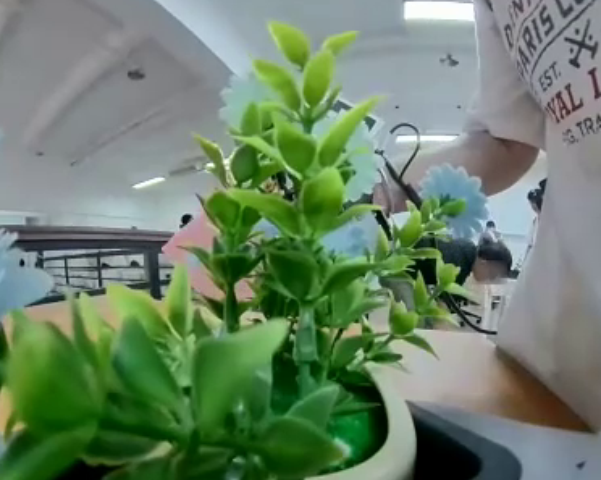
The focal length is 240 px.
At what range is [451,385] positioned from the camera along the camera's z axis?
0.206 m

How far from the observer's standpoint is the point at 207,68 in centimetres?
272.7

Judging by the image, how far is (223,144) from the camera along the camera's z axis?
4511 millimetres

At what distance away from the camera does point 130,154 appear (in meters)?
4.253

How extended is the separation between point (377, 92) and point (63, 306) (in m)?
4.394

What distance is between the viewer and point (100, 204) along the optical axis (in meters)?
4.545

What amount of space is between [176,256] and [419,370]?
29.2 cm

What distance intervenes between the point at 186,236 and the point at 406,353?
1.008 ft

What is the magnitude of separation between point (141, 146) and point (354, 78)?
151.29 inches

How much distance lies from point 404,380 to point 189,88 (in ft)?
12.900

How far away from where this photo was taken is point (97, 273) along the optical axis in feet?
10.888

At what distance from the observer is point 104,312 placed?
1.419 feet

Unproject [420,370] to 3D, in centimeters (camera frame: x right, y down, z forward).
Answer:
(14.2, 14.4, 24.2)

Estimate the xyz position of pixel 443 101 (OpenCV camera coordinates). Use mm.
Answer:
(2304, -2307, 3603)

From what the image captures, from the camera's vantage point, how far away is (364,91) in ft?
11.767

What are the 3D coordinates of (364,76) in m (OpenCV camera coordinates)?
(0.926, -2.340, 3.280)

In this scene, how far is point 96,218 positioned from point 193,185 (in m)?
2.376

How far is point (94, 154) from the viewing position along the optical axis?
3924 mm
